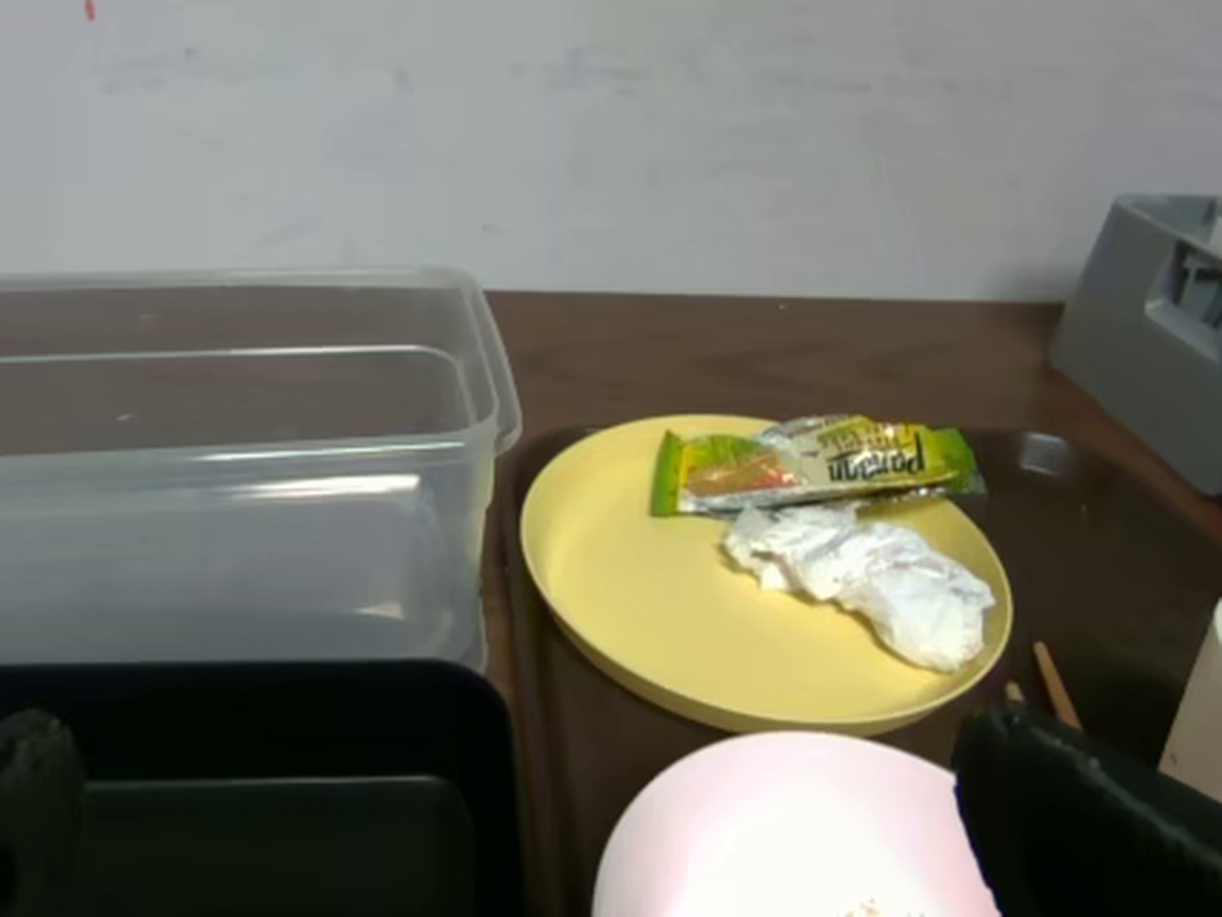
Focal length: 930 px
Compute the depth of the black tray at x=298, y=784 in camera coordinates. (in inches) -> Its depth is about 11.0 inches.
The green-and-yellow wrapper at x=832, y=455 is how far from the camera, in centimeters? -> Around 40.6 centimeters.
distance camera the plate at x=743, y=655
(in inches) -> I'd say 13.1 inches.
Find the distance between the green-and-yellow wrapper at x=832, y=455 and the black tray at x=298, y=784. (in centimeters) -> ~25.9 centimeters
